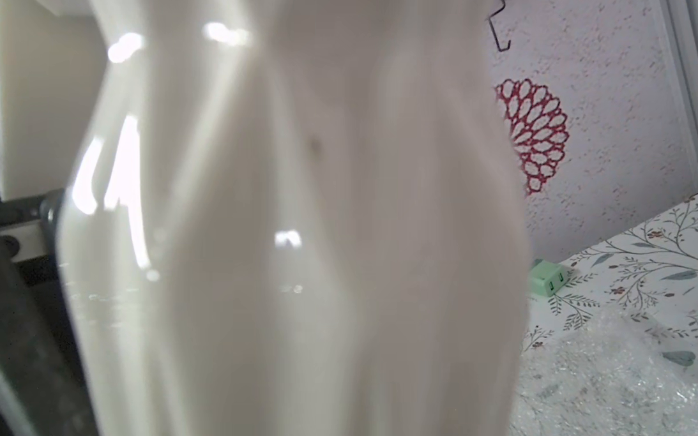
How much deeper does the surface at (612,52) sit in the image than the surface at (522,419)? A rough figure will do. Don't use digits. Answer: one hundred sixty-nine millimetres
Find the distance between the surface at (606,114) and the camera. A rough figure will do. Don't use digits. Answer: six hundred fifty-three millimetres
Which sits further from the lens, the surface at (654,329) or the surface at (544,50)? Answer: the surface at (544,50)
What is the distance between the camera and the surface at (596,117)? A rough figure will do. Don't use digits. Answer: six hundred fifty-three millimetres
